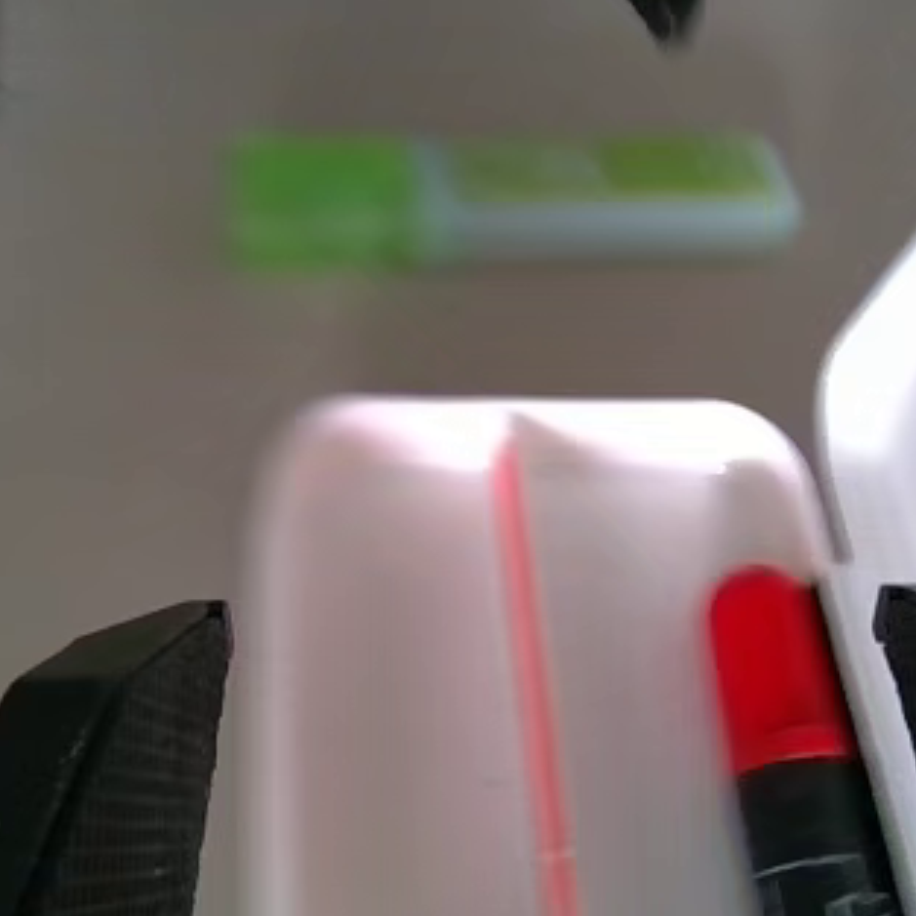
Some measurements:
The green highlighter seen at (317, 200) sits 213 mm from the camera.
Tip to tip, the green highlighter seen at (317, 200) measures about 111 mm.
